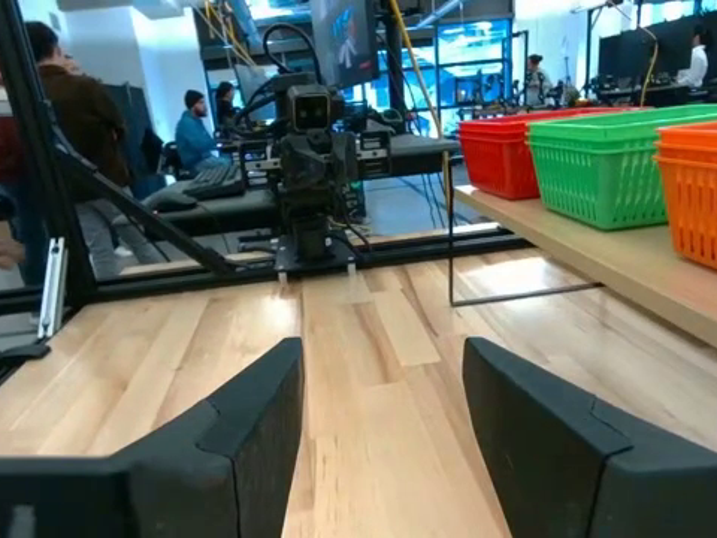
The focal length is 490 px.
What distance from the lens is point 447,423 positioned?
383 millimetres

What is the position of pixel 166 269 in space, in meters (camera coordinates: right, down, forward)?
(-0.319, 0.001, 0.791)

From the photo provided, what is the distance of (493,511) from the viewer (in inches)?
11.84

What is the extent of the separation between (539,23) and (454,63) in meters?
0.745

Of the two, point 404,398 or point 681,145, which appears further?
point 404,398

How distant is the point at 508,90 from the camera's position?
3.928m

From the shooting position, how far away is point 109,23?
12.951 ft

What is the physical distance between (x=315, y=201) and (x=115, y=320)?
32.8cm

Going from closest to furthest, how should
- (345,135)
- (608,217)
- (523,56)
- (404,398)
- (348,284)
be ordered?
(608,217), (404,398), (345,135), (348,284), (523,56)

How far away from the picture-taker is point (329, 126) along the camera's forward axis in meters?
0.588

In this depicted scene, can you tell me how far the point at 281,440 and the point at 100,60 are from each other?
4868mm

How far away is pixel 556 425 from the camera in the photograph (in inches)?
2.78

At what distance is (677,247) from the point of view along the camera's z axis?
0.272 meters

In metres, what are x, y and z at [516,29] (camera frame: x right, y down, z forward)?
(1.263, -1.926, 3.912)

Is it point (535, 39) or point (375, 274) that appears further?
point (535, 39)

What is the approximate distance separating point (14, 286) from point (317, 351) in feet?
1.856

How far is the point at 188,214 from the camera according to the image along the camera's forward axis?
40.49 inches

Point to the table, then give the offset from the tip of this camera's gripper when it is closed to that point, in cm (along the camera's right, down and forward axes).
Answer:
(214, 359), offset (-16.3, 7.8, 40.7)
